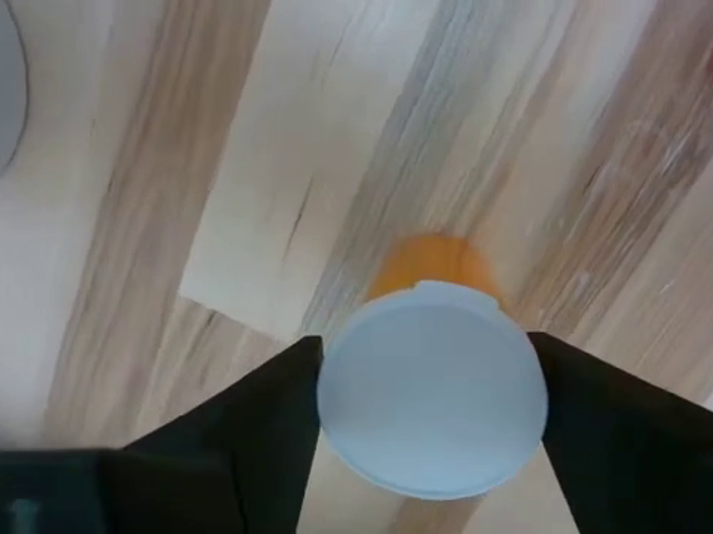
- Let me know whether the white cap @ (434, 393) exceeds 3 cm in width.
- yes
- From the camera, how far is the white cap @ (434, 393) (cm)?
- about 8.6 cm
